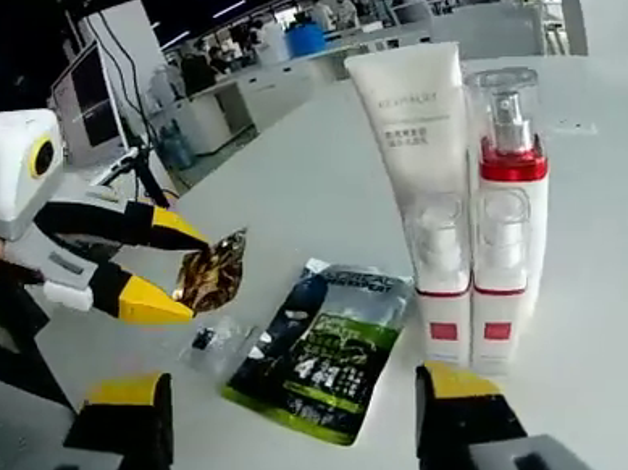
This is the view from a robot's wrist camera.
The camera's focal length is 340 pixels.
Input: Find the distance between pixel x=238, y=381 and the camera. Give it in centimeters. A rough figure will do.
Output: 25
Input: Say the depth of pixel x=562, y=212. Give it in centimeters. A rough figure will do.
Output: 27
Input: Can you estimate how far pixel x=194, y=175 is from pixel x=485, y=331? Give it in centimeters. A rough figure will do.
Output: 342
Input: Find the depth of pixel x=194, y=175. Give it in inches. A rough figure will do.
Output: 128
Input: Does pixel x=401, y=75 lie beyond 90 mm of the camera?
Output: Yes.
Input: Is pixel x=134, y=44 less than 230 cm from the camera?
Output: No.
